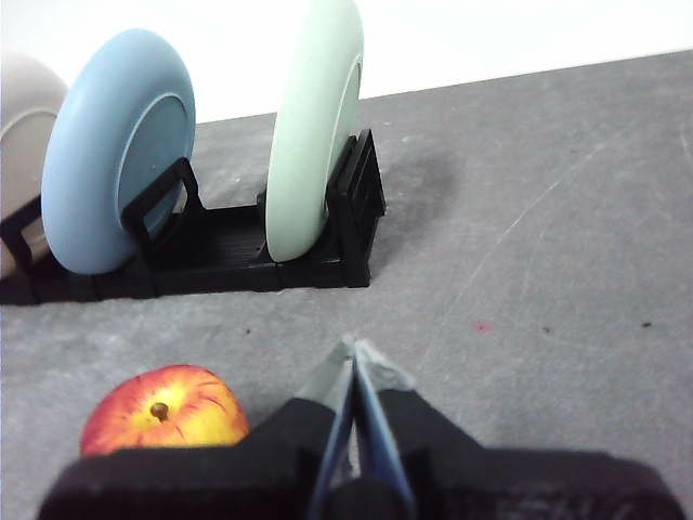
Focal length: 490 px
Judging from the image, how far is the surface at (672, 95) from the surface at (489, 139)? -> 20.6 cm.
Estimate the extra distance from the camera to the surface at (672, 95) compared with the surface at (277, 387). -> 24.1 cm.
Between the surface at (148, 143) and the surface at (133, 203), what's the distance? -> 4.8 cm.
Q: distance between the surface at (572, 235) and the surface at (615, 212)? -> 4.5 cm.
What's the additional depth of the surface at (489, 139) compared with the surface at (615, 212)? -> 16.7 cm.
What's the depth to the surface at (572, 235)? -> 36.5 cm.
